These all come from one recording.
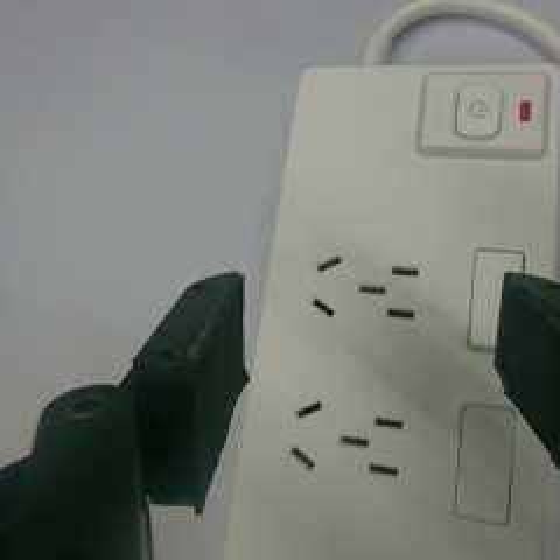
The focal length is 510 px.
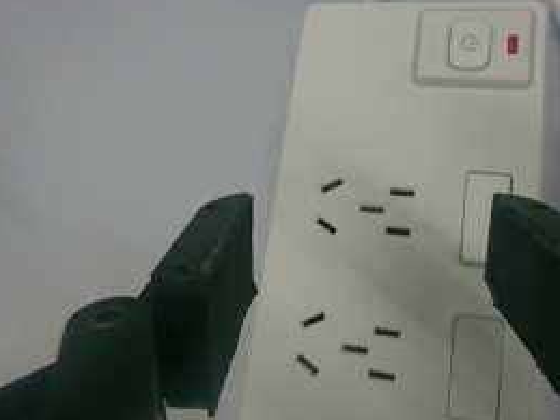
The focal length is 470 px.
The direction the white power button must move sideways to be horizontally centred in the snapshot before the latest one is left.
